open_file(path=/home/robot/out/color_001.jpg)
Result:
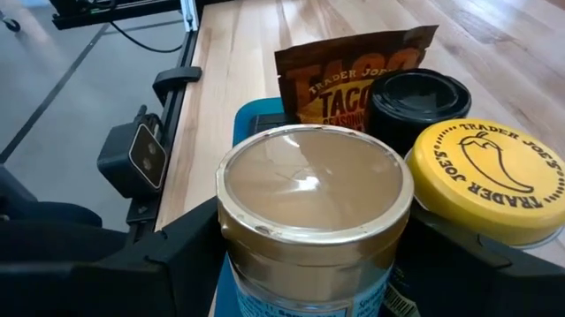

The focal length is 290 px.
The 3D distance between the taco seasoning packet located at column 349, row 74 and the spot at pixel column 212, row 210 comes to 10.3 cm.
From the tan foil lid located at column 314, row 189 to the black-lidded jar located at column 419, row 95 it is 7.5 cm.
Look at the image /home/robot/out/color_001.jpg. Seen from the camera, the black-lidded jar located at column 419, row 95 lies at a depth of 12.5 cm.
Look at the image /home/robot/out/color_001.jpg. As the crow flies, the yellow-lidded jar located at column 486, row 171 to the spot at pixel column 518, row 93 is 26.9 cm.
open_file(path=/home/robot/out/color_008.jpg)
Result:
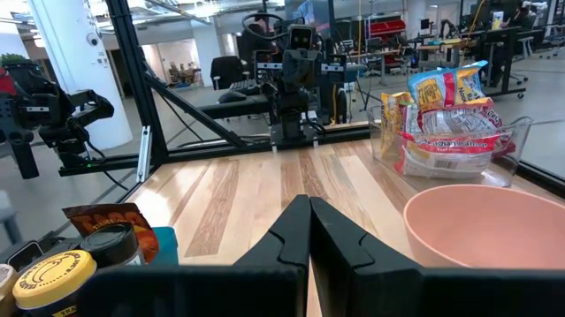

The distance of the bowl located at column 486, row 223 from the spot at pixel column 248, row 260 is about 35.3 cm.
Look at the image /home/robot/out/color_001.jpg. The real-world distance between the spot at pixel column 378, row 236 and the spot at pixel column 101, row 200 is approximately 156.2 cm.
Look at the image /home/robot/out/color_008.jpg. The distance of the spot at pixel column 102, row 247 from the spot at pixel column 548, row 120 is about 443.7 cm.
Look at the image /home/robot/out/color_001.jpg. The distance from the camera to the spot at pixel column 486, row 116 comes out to 26.2 cm.
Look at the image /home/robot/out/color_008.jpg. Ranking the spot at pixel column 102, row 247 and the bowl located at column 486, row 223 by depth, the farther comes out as the bowl located at column 486, row 223.
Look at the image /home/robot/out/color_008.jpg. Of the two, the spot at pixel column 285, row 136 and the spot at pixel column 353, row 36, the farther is the spot at pixel column 353, row 36.
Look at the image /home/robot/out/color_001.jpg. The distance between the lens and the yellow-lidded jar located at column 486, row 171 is 8.3 cm.
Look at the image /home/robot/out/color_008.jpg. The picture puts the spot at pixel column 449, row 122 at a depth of 44.1 cm.
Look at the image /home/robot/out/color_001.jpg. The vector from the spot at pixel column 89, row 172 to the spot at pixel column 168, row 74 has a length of 141.9 cm.
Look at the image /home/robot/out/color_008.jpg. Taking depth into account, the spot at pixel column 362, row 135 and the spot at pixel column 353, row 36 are 504.2 cm apart.
